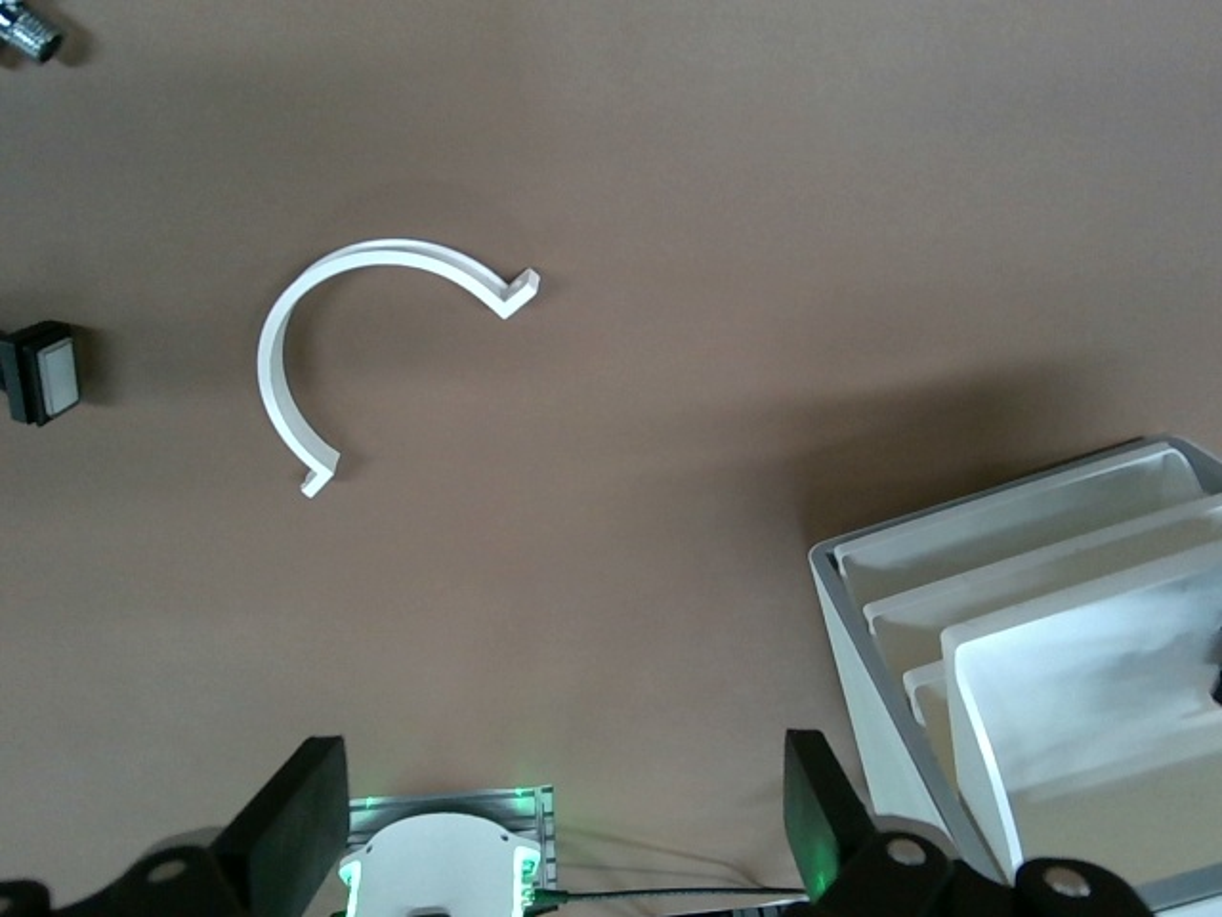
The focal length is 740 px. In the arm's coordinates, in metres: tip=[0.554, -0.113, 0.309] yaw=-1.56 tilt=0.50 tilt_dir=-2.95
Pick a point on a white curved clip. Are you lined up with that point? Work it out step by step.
White curved clip: pixel (296, 295)
Spot straight below the gripper: (541, 280)
Gap right in the image ≈ -0.133 m
Gap up in the image ≈ 0.003 m
Image right, in the arm's axes = (cos(yaw), sin(yaw)) = (cos(-1.56), sin(-1.56)) = (0.011, -1.000)
Image up, in the arm's axes = (-sin(yaw), cos(yaw)) = (1.000, 0.011)
Move = gap right * image right + gap up * image up = -0.133 * (0.011, -1.000) + 0.003 * (1.000, 0.011) = (0.002, 0.133) m
Goal = tip + move = (0.554, -0.113) + (0.002, 0.133) = (0.556, 0.020) m
Length of the move = sqrt(0.002^2 + 0.133^2) = 0.133 m
Lined up (within 0.02 m)? 0.133 >= 0.02, so no
